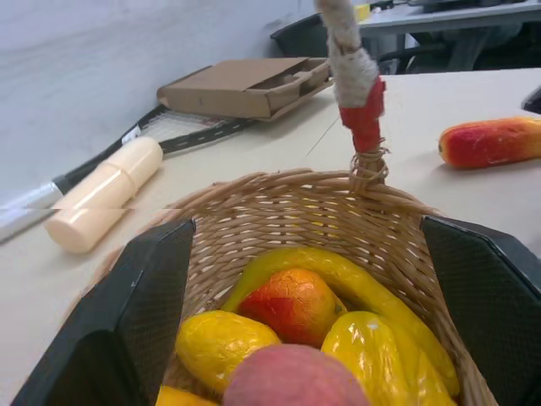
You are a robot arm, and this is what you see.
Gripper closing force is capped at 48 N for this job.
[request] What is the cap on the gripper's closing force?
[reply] The closing force is capped at 48 N.
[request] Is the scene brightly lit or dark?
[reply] It is brightly lit, with a pale wall and table.
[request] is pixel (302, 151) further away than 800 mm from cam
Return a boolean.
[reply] false
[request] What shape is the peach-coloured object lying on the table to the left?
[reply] Roughly a cylinder
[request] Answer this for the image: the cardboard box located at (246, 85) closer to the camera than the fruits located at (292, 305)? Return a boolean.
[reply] false
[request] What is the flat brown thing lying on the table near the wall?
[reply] It is a cardboard box.
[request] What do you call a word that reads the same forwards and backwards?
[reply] A palindrome
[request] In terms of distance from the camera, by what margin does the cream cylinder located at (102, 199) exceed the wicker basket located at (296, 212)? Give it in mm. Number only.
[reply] 152
